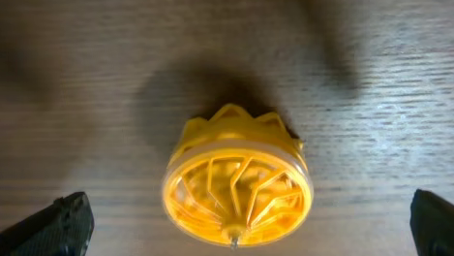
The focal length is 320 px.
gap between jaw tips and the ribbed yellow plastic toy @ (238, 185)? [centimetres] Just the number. 0.8
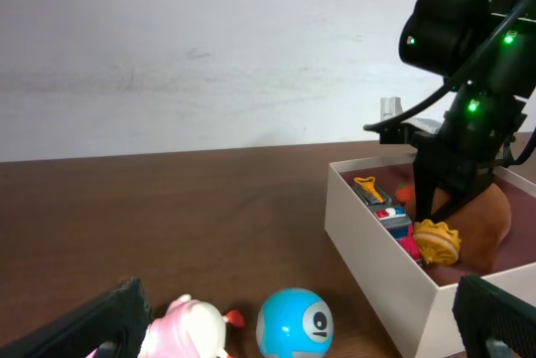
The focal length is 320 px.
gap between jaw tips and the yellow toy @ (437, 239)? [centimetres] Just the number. 25.8
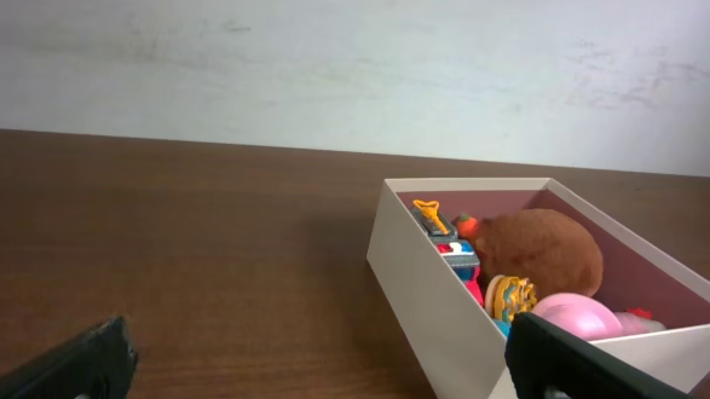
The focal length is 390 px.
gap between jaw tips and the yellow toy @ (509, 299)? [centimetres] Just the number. 26.5
